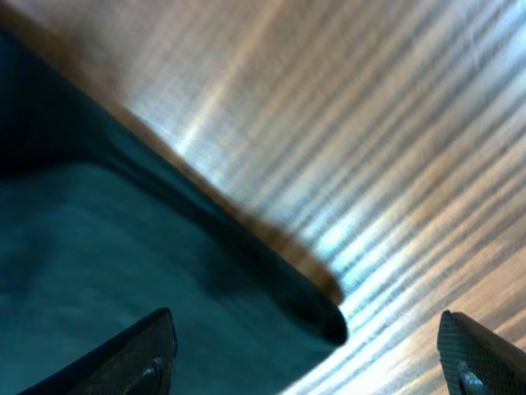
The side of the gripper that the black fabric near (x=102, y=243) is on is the left.
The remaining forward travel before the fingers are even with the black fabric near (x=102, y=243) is 2 cm.
